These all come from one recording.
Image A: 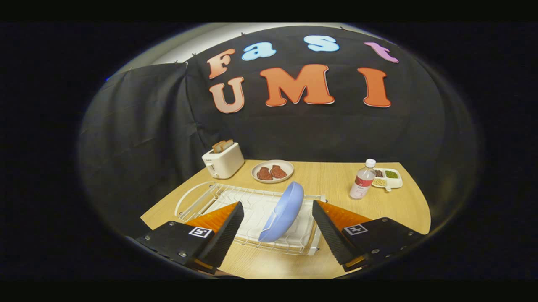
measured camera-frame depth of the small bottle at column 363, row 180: 335 millimeters.
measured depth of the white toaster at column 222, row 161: 585 millimeters.
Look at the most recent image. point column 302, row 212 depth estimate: 386 millimeters.
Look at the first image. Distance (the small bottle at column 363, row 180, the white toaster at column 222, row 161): 548 millimeters.
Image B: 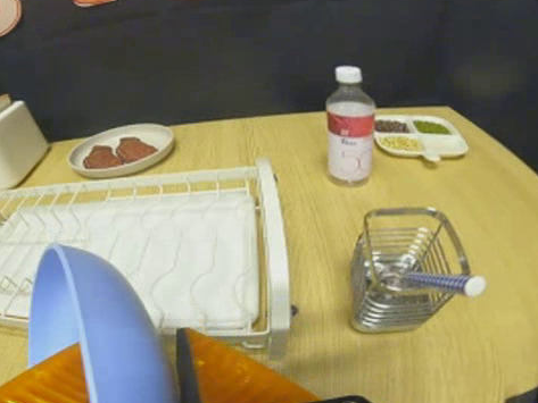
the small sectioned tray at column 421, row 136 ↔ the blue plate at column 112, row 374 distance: 600 millimeters.
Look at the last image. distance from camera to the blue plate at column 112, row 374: 83 millimeters.
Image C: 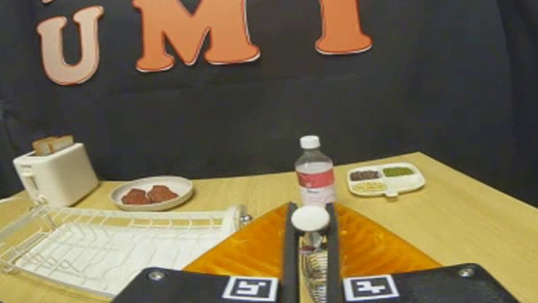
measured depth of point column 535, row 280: 240 millimeters.
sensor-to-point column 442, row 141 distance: 802 millimeters.
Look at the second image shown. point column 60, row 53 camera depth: 635 millimeters.
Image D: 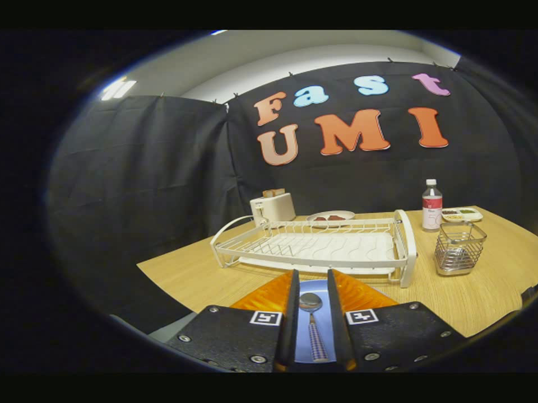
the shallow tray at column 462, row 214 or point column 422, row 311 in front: Point column 422, row 311.
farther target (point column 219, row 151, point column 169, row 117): Point column 219, row 151.
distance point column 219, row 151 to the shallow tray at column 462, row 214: 1365 millimeters.
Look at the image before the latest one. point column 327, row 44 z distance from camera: 741 millimeters.
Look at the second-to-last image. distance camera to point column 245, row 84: 774 millimeters.
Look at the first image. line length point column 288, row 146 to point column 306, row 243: 551 millimeters.
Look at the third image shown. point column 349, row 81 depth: 766 millimeters.
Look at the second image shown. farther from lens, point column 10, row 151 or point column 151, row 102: Point column 151, row 102.
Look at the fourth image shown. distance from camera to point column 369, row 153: 701 millimeters.
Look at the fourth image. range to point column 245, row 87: 1185 millimeters.
